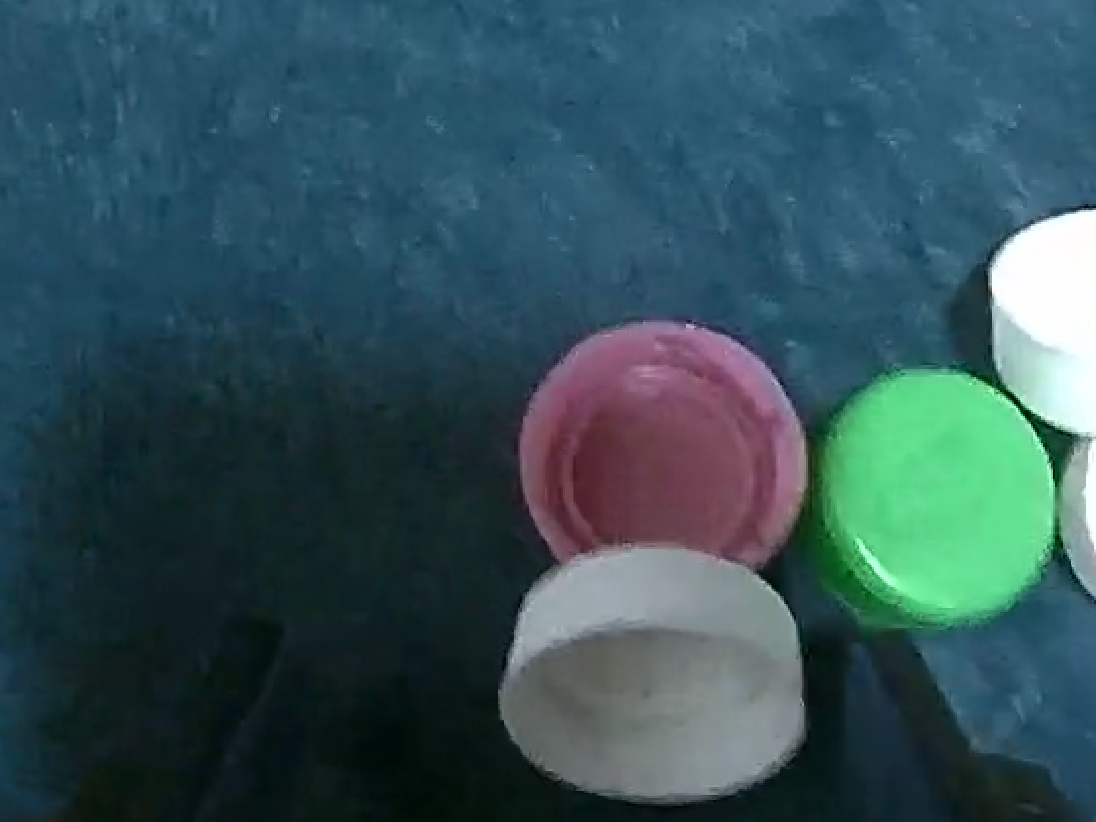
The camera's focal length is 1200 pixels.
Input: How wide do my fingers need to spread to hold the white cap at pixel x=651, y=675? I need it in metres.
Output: Looks like 0.03 metres.
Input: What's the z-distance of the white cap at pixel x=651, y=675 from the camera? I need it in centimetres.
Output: It's about 12 centimetres away.
